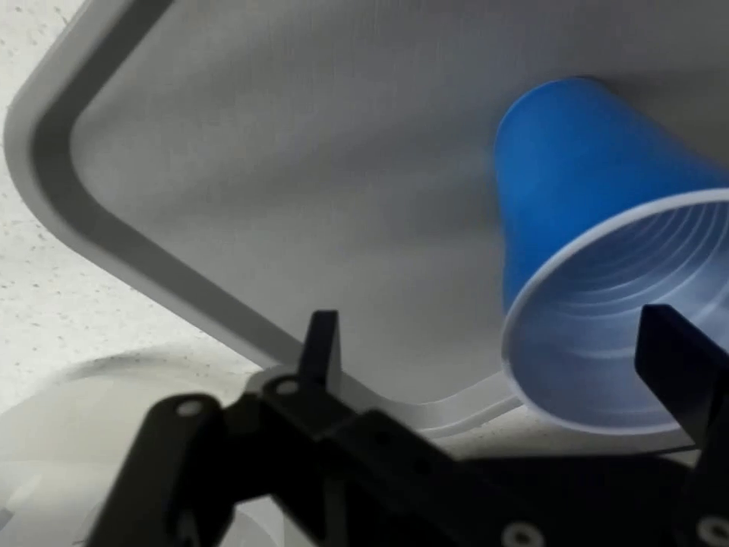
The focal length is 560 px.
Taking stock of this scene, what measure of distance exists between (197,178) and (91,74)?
2.30 inches

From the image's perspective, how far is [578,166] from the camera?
0.521 ft

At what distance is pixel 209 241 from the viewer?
28.3cm

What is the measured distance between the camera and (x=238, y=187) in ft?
0.863

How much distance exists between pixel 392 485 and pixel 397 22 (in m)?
0.184

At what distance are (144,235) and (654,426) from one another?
0.236 metres

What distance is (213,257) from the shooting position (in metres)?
0.289

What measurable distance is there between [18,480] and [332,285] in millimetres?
246

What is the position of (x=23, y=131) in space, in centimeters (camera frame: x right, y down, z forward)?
(-13.9, -5.8, 23.2)

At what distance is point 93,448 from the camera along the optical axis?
262mm

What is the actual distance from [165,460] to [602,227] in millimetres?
106

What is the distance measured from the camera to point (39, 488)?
1.229ft

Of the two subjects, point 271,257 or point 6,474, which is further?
point 6,474

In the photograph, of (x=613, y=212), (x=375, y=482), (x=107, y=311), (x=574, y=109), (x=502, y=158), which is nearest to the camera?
(x=375, y=482)

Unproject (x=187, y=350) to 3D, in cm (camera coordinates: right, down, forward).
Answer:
(-10.6, 4.6, 33.9)

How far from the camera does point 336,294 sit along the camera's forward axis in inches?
12.02

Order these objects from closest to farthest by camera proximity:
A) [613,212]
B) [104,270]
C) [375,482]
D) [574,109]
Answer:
[375,482] → [613,212] → [574,109] → [104,270]

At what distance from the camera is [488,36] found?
216 mm

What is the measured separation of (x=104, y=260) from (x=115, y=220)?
2.0 centimetres

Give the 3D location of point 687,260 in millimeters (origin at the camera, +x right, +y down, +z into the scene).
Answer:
(106, -4, 179)

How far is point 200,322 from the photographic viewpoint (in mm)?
296

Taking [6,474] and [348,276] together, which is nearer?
[348,276]

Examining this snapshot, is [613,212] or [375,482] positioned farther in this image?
[613,212]
